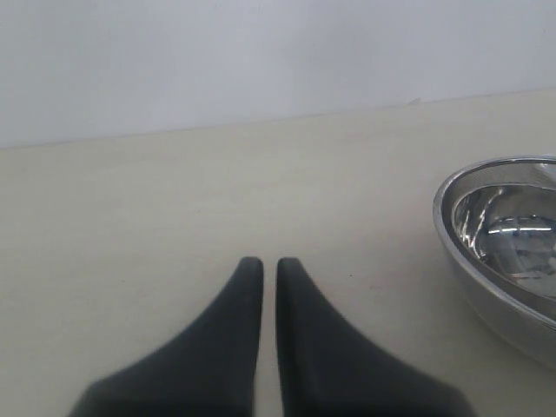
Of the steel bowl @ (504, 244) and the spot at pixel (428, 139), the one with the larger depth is the spot at pixel (428, 139).
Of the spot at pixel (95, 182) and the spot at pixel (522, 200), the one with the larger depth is the spot at pixel (95, 182).
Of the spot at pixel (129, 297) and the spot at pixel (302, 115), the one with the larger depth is the spot at pixel (302, 115).
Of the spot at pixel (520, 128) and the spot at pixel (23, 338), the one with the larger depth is the spot at pixel (520, 128).
